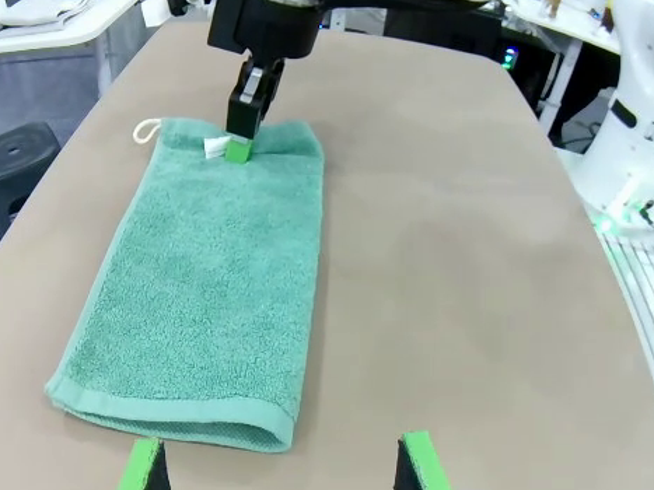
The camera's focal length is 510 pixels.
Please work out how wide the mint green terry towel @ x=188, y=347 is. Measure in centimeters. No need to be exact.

about 17 cm

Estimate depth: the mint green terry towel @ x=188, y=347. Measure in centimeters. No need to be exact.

about 36 cm

